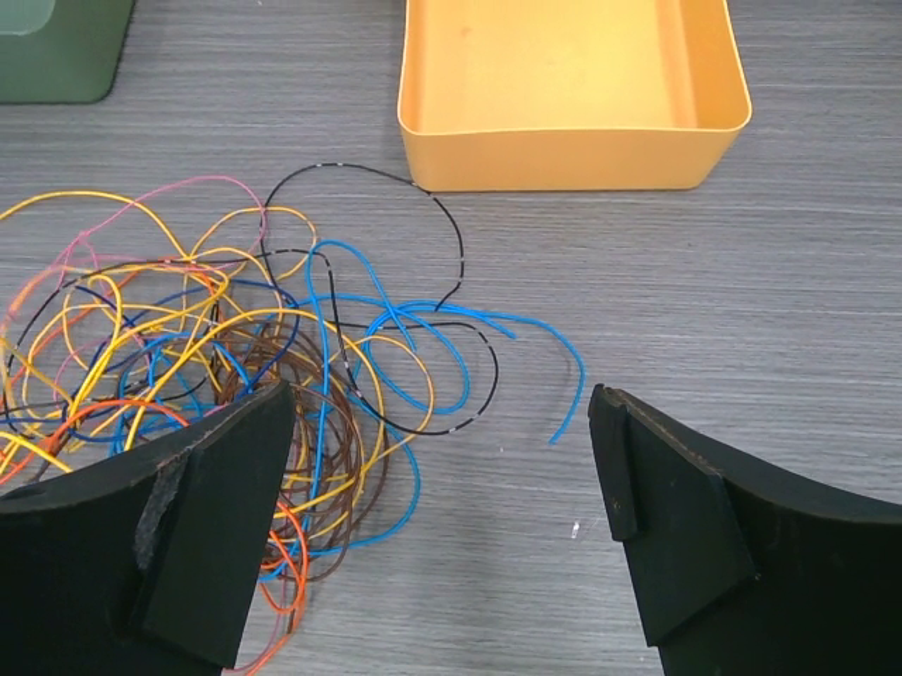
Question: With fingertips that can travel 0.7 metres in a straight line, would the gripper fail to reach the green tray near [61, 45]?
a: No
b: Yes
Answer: a

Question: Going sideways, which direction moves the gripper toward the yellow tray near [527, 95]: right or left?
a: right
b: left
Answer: a

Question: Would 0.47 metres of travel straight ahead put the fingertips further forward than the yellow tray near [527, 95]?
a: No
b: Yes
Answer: b

